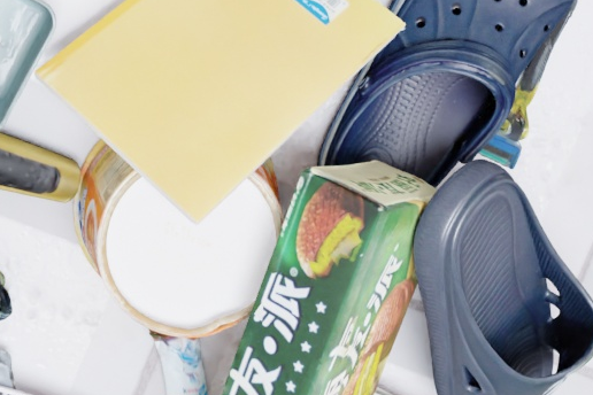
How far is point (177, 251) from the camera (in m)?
0.656
